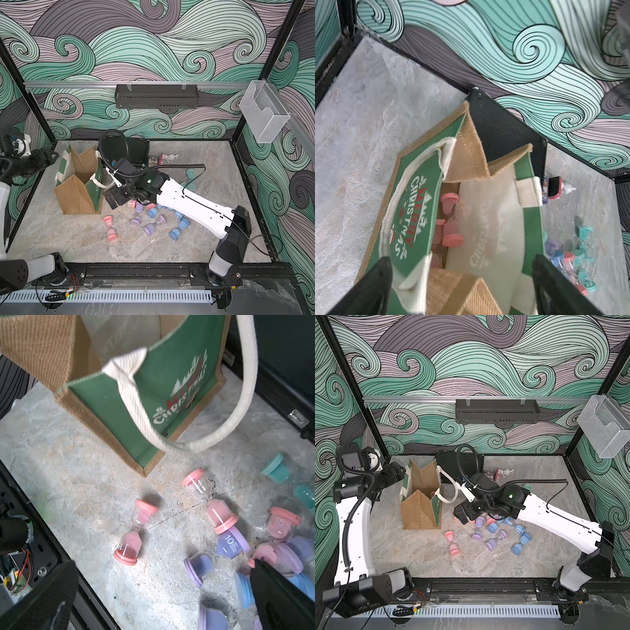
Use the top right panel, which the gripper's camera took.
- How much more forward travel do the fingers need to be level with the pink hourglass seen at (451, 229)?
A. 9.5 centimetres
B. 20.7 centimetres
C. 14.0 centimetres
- B
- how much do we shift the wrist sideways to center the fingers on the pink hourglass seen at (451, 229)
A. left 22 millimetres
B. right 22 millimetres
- A
